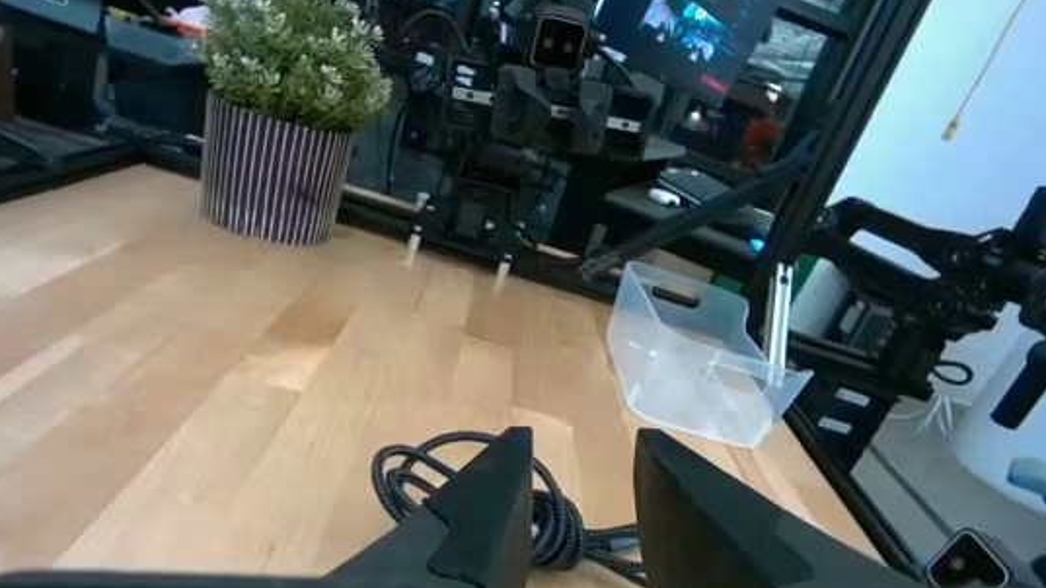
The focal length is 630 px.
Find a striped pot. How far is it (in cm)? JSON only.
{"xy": [275, 162], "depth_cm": 58.0}
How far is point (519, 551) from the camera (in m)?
0.083
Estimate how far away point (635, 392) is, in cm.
53.9
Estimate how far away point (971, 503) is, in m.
2.165
